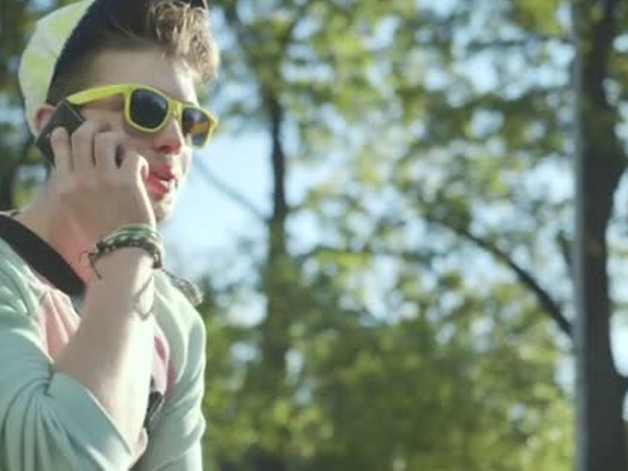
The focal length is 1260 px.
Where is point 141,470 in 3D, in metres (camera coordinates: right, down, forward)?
(-0.31, 0.42, 2.25)

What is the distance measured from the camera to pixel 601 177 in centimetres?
1411

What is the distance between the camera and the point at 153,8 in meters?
2.21

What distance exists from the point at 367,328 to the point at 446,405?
145 cm

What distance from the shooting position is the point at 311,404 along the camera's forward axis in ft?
56.4

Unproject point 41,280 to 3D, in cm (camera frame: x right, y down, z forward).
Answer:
(-44, 7, 203)

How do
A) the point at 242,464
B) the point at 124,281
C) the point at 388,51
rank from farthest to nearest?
the point at 242,464 → the point at 388,51 → the point at 124,281

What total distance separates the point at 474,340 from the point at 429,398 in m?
1.01

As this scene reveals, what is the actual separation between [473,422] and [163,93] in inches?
583

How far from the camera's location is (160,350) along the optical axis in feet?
7.46

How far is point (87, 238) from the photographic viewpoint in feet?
6.81

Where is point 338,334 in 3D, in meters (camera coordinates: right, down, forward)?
(0.32, 1.28, 16.36)

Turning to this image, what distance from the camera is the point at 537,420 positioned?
639 inches

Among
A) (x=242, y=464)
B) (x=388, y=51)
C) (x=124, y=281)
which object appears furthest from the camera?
(x=242, y=464)

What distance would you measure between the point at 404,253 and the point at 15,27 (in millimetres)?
5852

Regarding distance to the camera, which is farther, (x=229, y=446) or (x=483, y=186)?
(x=229, y=446)

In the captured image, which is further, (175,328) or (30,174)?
(30,174)

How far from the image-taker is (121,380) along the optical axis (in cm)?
177

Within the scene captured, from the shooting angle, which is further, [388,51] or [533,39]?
[388,51]

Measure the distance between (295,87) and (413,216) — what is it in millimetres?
4115

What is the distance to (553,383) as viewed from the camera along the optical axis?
15550 mm

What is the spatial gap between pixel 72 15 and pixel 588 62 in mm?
12633

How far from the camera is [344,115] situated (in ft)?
63.1
